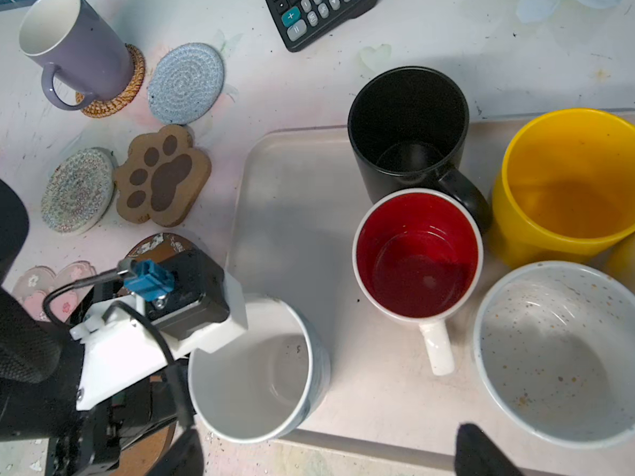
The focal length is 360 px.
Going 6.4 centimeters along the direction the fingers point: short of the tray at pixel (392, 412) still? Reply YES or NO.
YES
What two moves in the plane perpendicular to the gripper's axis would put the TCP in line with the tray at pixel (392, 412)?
5.7 centimeters to the right, 16.0 centimeters down.
